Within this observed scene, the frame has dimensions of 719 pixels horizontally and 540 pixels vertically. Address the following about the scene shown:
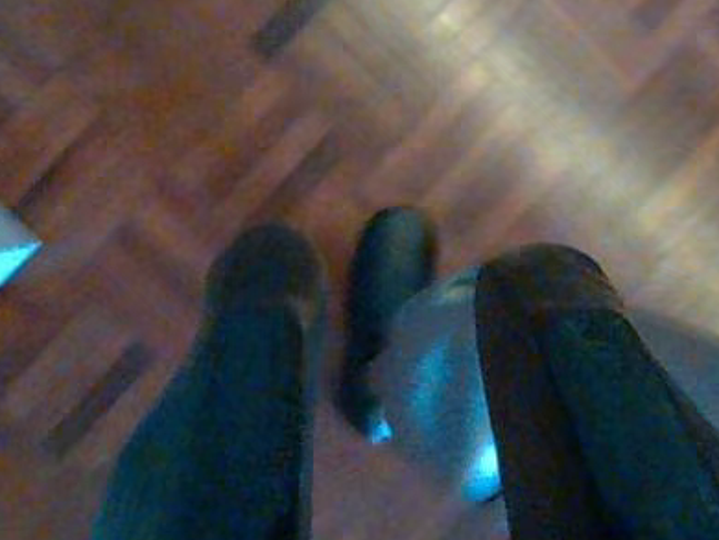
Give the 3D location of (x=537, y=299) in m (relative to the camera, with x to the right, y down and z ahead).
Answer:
(0.019, 0.003, 0.081)

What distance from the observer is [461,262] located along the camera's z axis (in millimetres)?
663

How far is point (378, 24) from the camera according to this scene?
0.630 meters

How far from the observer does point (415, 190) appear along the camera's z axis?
2.127ft

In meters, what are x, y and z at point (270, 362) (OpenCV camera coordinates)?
(-0.008, 0.008, 0.067)

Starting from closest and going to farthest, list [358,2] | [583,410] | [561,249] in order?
[583,410]
[561,249]
[358,2]

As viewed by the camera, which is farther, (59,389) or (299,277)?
(59,389)

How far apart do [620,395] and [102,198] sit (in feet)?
2.019

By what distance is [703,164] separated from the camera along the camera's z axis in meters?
0.680

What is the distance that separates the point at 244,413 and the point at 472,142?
612 mm

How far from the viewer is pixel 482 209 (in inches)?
25.92

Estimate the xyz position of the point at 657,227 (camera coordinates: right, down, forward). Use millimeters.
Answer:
(269, -39, 681)

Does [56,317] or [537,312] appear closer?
[537,312]

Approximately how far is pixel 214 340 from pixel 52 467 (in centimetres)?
64.7

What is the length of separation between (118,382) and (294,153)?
0.813ft

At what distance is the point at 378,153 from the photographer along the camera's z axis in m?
0.643

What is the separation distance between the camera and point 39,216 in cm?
62.0

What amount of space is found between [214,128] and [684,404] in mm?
600

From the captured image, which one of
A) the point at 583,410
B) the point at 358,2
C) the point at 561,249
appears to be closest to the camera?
the point at 583,410

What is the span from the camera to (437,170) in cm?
64.9

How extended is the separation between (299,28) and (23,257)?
0.297 meters

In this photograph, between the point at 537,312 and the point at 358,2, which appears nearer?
the point at 537,312

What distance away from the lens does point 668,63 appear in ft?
2.181
